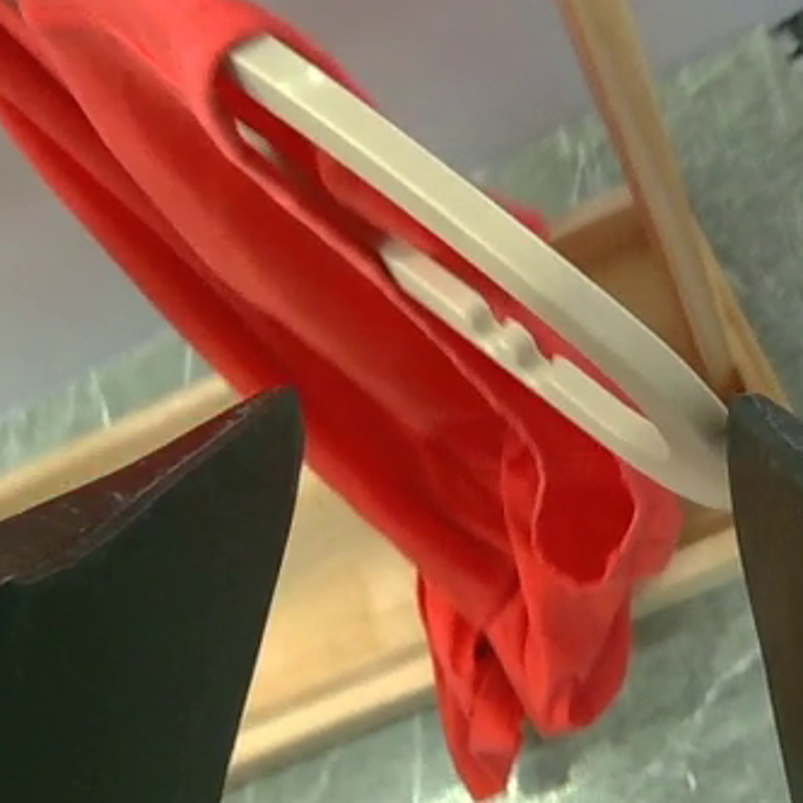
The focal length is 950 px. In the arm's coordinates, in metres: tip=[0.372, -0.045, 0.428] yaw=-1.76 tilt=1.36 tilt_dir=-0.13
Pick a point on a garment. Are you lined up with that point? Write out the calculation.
Garment: at (575, 529)
Going straight down, the gripper lands at: (768, 672)
Error right in the image ≈ -0.047 m
Error up in the image ≈ 0.032 m
Image right, in the arm's axes = (cos(yaw), sin(yaw)) = (cos(-1.76), sin(-1.76)) = (-0.188, -0.982)
Image up, in the arm's axes = (-sin(yaw), cos(yaw)) = (0.982, -0.188)
Move = error right · image right + error up · image up = -0.047 · (-0.188, -0.982) + 0.032 · (0.982, -0.188) = (0.040, 0.040) m
Target = tip + move = (0.372, -0.045) + (0.040, 0.040) = (0.412, -0.005) m
Distance to move = √(0.040² + 0.040²) = 0.057 m
Lined up (within 0.02 m)? 0.057 ≥ 0.02, so no
